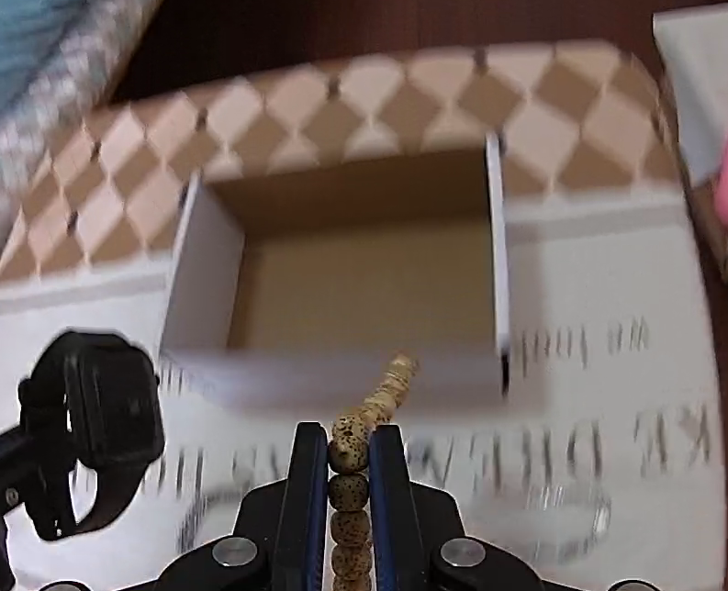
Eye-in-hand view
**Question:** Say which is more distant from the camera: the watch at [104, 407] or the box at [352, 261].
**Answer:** the box

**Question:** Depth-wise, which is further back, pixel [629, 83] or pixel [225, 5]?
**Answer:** pixel [225, 5]

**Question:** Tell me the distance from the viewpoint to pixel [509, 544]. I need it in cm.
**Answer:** roughly 26 cm

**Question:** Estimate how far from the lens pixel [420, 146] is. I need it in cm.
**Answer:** roughly 30 cm

